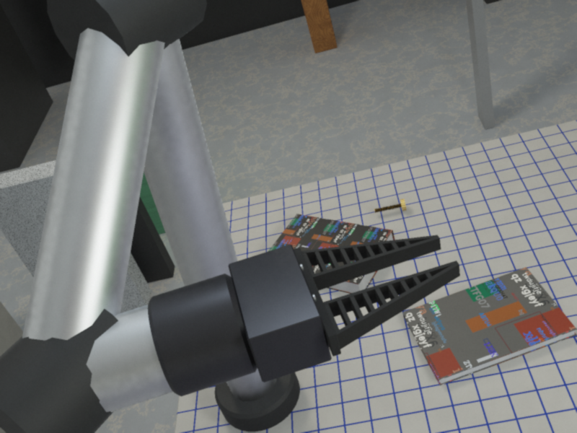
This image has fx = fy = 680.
The distance from the camera to the book at pixel <487, 325> is 33.3 inches.
The direct distance between the bolt at pixel <392, 207> and the book at pixel <487, 325> works out to 11.3 inches.
Of the two, the bolt at pixel <392, 207> and the spot at <93, 300>, the farther is the bolt at pixel <392, 207>.
The spot at <93, 300> lies at a distance from the spot at <475, 117> of about 96.1 inches.
From the camera's viewpoint, the farther of the spot at <521, 180> and the spot at <203, 138> is the spot at <521, 180>.
